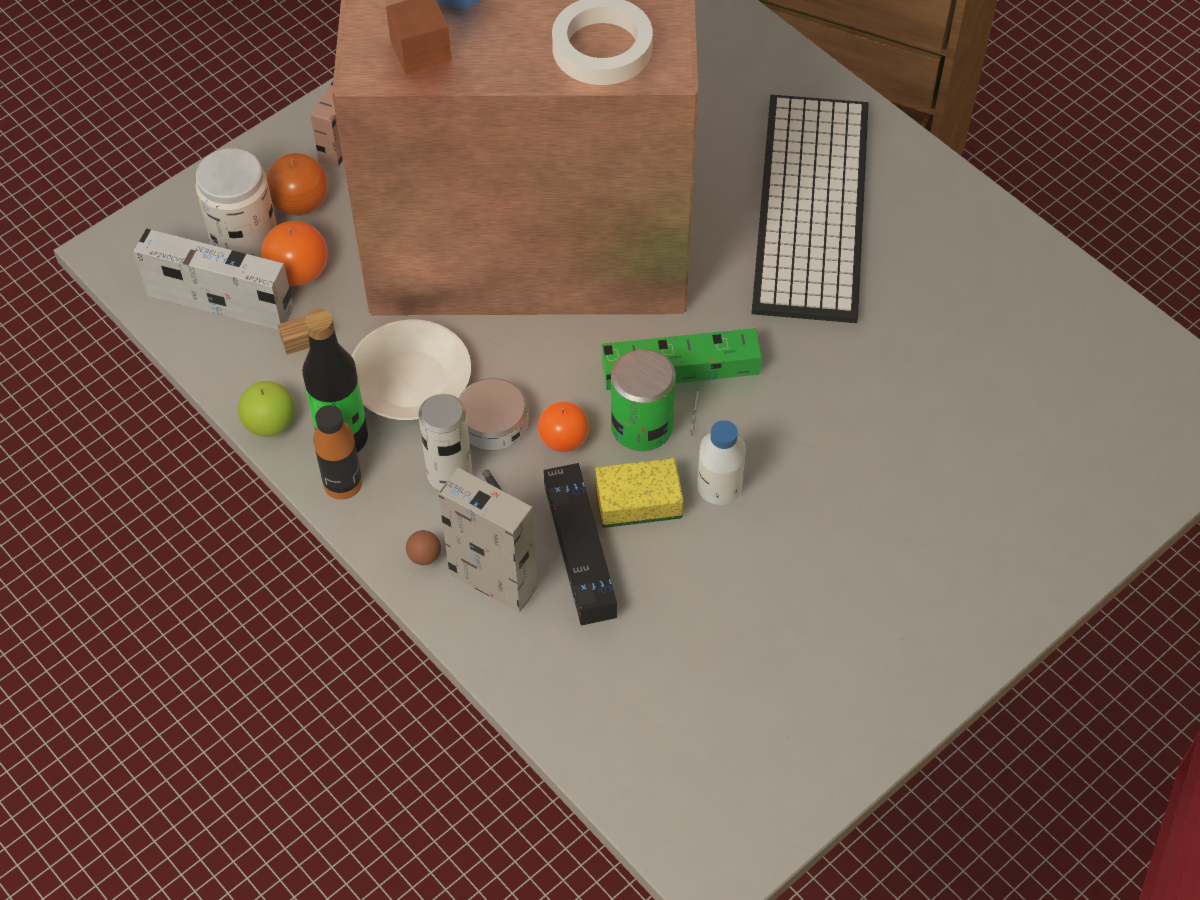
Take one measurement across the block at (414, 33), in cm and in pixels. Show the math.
Actual size ~ 6.5 cm
Edges: (390, 41), (447, 25)
Size in pixels = sqrt((447 - 390)**2 + (41 - 25)**2) = 59 px
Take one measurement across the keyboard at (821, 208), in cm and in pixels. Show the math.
Actual size ~ 12.8 cm
Edges: (761, 204), (862, 212)
Size in pixels = sqrt((862 - 761)**2 + (212 - 204)**2) = 101 px
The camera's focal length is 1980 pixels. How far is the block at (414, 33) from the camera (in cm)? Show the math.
Depth = focal length * actual size / size in pixels = 1980 * 6.5 / 59 = 218.1 cm
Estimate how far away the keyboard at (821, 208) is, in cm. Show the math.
Depth = focal length * actual size / size in pixels = 1980 * 12.8 / 101 = 250.9 cm
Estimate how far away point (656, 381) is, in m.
2.25
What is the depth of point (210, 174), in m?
2.40
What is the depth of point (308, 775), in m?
3.07
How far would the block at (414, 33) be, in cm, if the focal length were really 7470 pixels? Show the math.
Depth = focal length * actual size / size in pixels = 7470 * 6.5 / 59 = 823.0 cm
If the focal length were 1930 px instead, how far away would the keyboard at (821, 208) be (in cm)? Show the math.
Depth = focal length * actual size / size in pixels = 1930 * 12.8 / 101 = 244.6 cm
